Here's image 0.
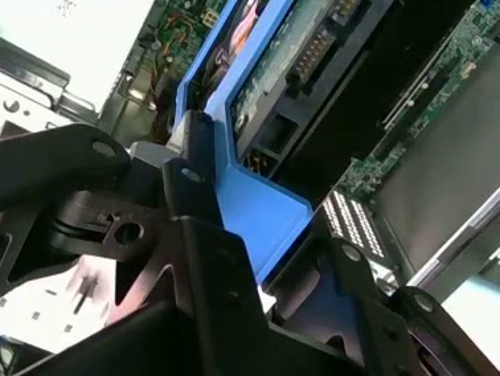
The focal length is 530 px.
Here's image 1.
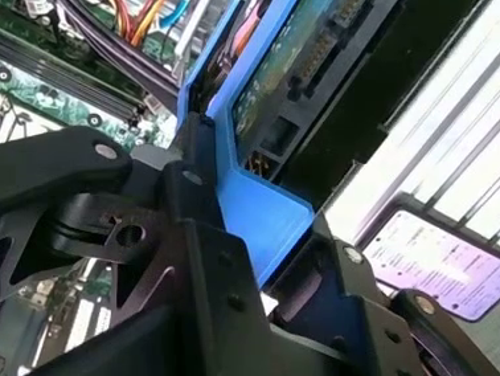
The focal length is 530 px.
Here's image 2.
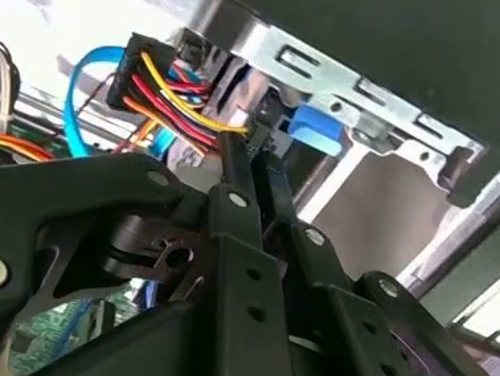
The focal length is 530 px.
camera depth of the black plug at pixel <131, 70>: 17 cm.
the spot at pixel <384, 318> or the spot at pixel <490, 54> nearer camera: The spot at pixel <384, 318>.
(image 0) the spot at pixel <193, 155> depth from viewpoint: 13 cm.
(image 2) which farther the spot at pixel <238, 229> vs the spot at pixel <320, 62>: The spot at pixel <320, 62>.
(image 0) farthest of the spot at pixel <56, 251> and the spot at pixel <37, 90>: The spot at pixel <37, 90>.
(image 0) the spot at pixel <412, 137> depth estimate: 48 cm.
